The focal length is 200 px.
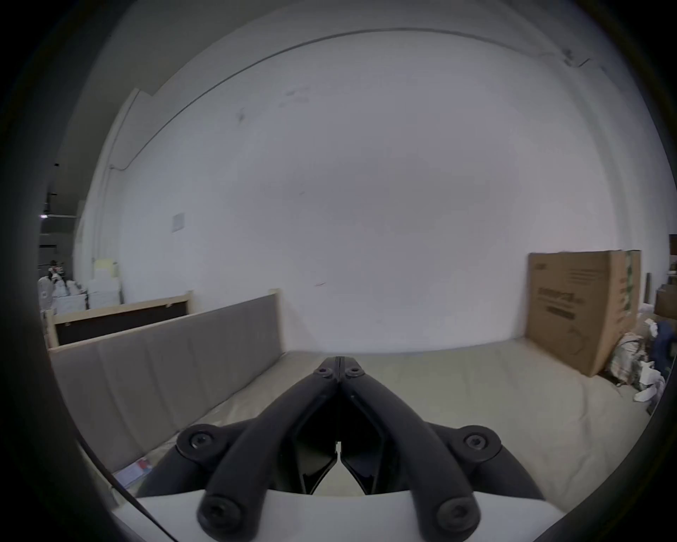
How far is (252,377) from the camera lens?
78.6 cm

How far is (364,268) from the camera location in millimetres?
1053

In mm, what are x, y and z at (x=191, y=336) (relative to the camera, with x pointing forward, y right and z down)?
(525, -489, 215)

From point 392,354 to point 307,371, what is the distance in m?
0.458

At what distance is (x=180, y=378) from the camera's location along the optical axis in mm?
439

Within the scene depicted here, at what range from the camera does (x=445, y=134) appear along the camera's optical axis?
88.5 centimetres

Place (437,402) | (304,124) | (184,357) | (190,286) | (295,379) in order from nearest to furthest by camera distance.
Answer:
(184,357)
(437,402)
(295,379)
(304,124)
(190,286)

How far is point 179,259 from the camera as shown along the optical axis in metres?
1.428

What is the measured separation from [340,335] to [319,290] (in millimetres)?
281

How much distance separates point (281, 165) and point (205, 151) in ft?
3.203

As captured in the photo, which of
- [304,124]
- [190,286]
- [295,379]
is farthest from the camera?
[190,286]

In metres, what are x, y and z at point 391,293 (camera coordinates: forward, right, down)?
(1.022, 0.276, 0.112)

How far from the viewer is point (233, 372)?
680 mm

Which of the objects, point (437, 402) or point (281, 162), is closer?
point (437, 402)

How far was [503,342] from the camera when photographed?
84.6 cm

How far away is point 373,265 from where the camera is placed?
1041 mm

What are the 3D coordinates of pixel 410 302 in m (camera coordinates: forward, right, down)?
(0.999, 0.376, 0.163)

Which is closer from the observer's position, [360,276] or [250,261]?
[360,276]

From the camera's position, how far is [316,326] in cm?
112.6

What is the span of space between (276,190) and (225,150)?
74.1cm

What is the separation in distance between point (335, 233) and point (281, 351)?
0.752 metres

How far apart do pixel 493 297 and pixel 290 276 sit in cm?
117.7

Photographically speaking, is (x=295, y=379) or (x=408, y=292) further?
(x=408, y=292)
